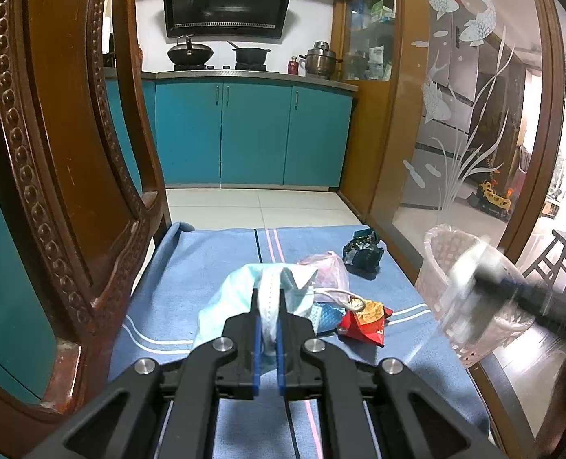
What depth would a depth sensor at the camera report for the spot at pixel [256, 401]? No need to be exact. 0.20 m
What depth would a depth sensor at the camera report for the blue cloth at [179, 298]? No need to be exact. 0.30 m
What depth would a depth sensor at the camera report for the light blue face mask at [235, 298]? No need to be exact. 0.11 m
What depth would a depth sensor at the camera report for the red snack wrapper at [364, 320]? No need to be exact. 0.26 m
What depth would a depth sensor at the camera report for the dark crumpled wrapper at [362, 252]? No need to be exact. 0.36 m
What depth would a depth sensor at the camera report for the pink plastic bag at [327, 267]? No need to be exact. 0.29 m
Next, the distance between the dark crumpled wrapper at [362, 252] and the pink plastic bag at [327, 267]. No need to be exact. 0.10 m
